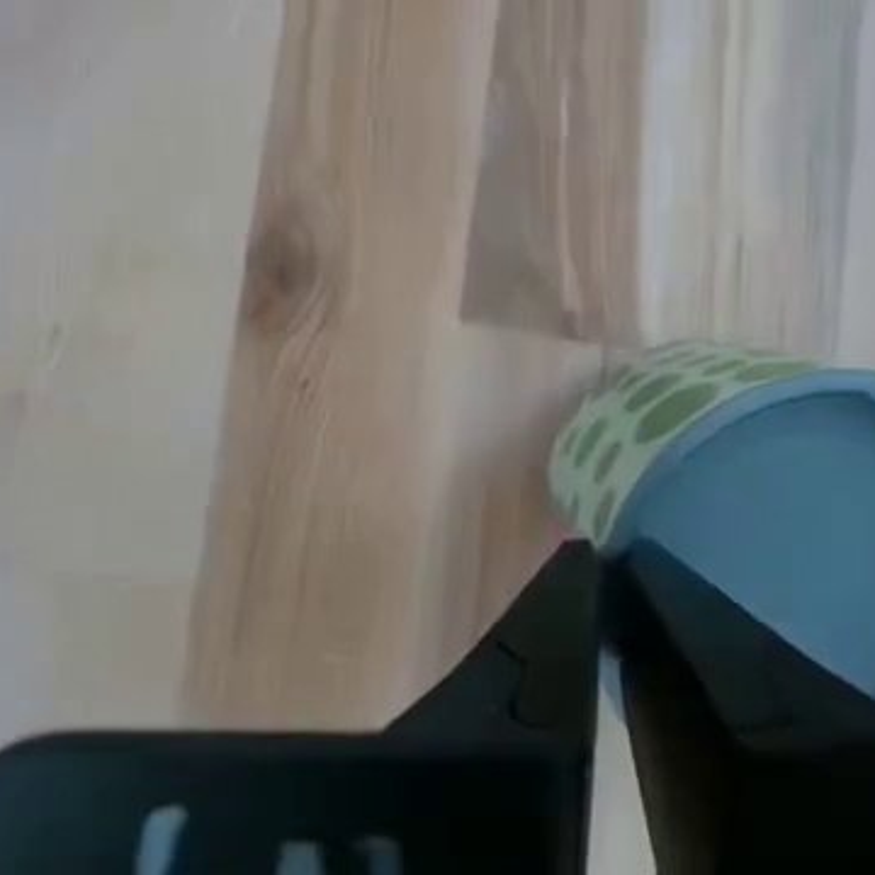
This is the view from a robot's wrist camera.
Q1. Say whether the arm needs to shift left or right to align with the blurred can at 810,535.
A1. Right

